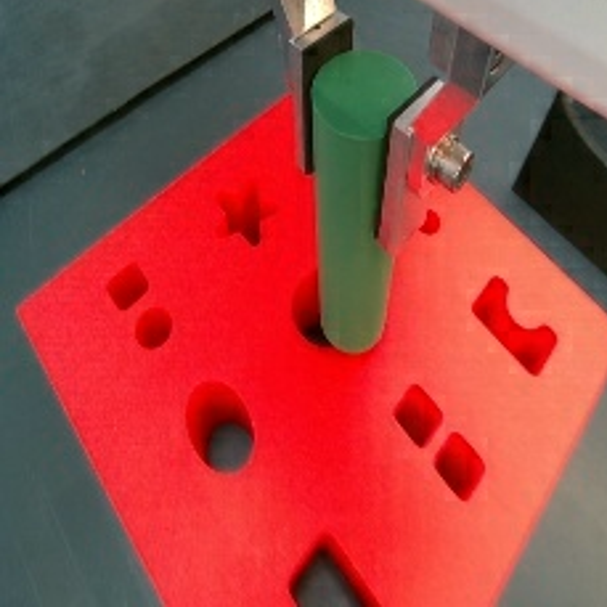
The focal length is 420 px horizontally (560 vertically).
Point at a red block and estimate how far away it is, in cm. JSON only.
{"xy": [425, 465], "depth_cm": 18.8}
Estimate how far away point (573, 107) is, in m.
0.341
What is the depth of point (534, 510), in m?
0.183
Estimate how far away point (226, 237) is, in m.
0.243
